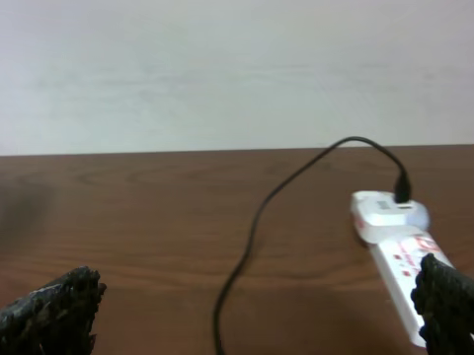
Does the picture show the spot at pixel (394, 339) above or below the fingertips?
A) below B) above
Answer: A
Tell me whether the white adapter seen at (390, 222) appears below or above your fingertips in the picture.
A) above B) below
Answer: A
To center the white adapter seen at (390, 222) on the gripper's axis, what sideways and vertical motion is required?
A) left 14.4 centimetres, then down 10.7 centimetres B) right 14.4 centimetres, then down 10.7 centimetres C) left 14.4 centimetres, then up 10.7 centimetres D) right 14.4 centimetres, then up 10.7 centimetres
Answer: B
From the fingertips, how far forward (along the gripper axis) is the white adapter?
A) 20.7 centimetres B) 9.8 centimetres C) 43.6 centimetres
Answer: A
